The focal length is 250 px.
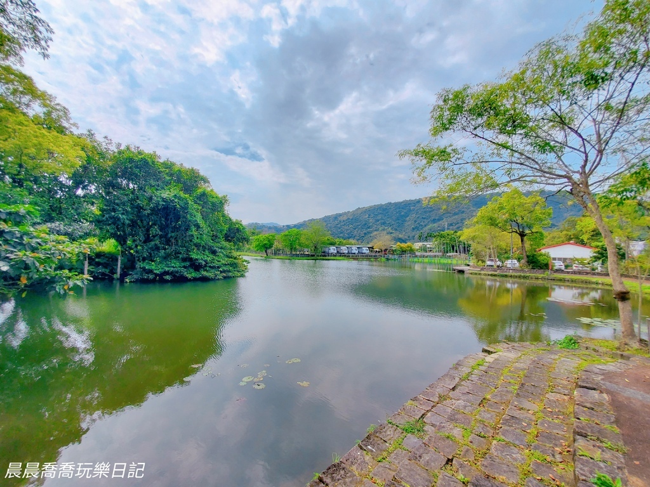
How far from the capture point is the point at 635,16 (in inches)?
156

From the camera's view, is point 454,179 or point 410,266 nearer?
point 454,179

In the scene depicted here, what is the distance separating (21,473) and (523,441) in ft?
16.5

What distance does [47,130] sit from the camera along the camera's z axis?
347 inches

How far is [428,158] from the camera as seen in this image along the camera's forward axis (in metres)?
5.79

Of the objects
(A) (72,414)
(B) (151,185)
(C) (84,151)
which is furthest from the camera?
(B) (151,185)

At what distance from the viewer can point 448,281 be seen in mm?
18672

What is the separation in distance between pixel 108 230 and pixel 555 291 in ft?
83.5

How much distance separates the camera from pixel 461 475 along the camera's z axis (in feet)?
6.53

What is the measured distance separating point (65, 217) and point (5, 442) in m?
11.0

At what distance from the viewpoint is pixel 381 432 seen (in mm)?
2775

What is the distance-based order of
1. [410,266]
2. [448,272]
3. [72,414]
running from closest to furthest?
[72,414]
[448,272]
[410,266]

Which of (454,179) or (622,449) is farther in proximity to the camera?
(454,179)

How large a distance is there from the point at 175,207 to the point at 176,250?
9.88ft

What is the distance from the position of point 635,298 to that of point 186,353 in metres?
18.9

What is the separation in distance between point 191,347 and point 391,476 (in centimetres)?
506

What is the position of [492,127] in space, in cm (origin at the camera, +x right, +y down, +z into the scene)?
(352, -245, 521)

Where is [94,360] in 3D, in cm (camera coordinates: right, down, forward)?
(-455, 231, 488)

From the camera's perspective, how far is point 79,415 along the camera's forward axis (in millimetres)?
3438

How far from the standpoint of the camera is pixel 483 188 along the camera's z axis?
5.72 meters

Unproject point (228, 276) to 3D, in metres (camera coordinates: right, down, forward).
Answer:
(-7.07, 2.43, 18.06)

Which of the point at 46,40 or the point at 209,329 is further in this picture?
the point at 209,329

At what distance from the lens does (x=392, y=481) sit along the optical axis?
6.74 ft
